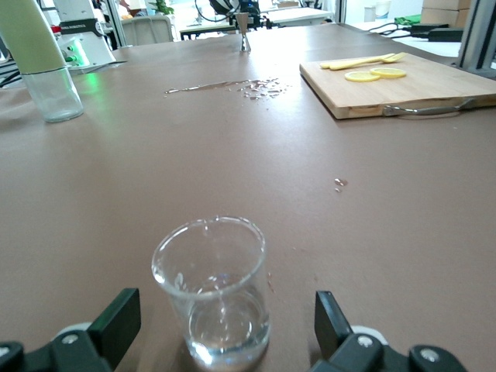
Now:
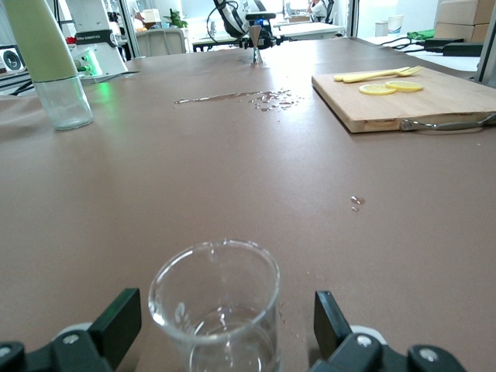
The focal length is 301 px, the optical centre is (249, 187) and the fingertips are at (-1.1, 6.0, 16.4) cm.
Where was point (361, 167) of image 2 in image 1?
[345, 151]
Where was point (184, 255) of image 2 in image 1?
[181, 231]
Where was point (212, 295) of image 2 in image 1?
[207, 268]
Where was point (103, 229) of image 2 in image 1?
[100, 216]
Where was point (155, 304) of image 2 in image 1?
[157, 268]
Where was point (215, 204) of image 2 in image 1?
[207, 188]
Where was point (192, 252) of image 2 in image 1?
[187, 228]
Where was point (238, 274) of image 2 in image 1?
[230, 250]
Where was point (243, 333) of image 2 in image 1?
[235, 294]
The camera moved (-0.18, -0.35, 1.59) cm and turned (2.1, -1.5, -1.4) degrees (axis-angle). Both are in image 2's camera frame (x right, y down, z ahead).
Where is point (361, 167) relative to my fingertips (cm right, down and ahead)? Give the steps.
Match in image 1: (345, 151)
Lens distortion: small
Corrected for the turn = (345, 151) rotated by (-2.1, 1.5, 1.4) degrees = (354, 164)
Shift in x = 354 - 361 = -7 px, too small to triangulate
Depth ≈ 30.4 cm
Right of the camera = (x - centre x) × depth / focal length = (361 - 249) × 30.4 / 301 = 11.3 cm
Down from the camera = (y - centre y) × depth / focal length = (167 - 187) × 30.4 / 301 = -2.0 cm
From the fingertips = (right, down, depth) - fingertips = (11.3, -2.0, 30.4) - (-1.1, 6.0, 16.4) = (12.4, -8.0, 14.0) cm
Between the fingers? no
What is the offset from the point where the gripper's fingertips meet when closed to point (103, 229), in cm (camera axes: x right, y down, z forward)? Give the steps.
Match in image 1: (100, 216)
Lens distortion: small
Corrected for the turn = (100, 216) rotated by (-2.1, 1.5, 1.4) degrees = (108, 223)
Shift in y = 223 - 229 = -6 px, too small to triangulate
Depth ≈ 25.0 cm
Right of the camera ≈ -12.3 cm
Down from the camera ≈ 3.6 cm
From the fingertips = (right, down, depth) - fingertips = (-12.3, 3.6, 25.0) - (-1.1, 6.0, 16.4) = (-11.2, -2.4, 8.6) cm
Between the fingers? no
